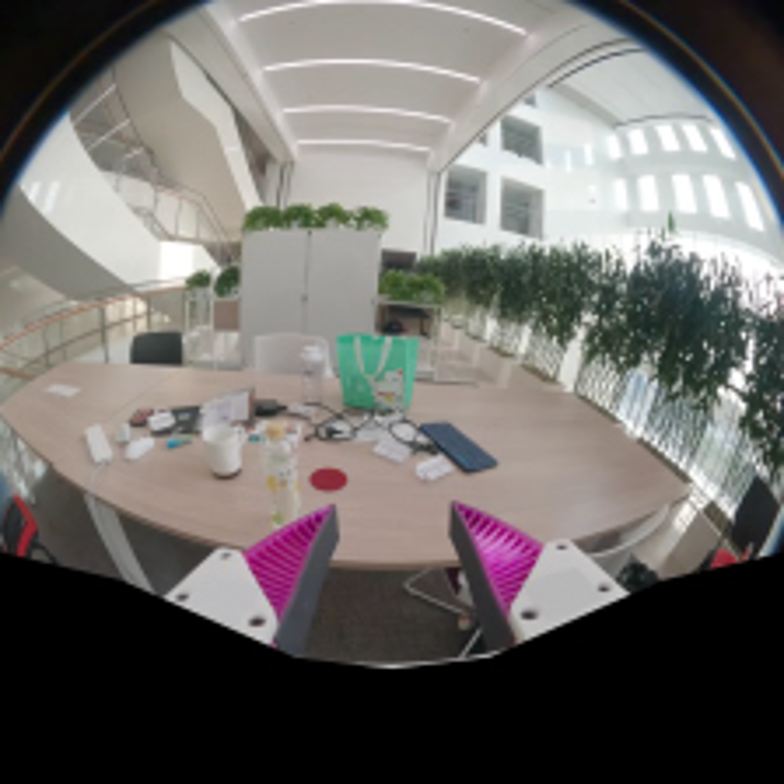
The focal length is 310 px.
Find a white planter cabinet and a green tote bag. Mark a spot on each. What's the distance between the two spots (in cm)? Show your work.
White planter cabinet: at (309, 281), depth: about 306.3 cm
Green tote bag: at (379, 369), depth: about 100.1 cm
Offset across the image: about 138.3 cm
Depth offset = 306.3 - 100.1 = 206.2 cm
Total distance = sqrt(offset across the image^2 + depth offset^2) = sqrt(138.3^2 + 206.2^2) = 248.3 cm
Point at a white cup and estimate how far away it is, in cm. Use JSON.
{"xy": [229, 446], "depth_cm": 58.9}
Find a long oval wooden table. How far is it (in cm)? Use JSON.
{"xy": [526, 428], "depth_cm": 101.4}
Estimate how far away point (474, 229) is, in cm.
664.5
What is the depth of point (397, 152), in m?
6.364
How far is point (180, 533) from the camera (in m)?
0.430
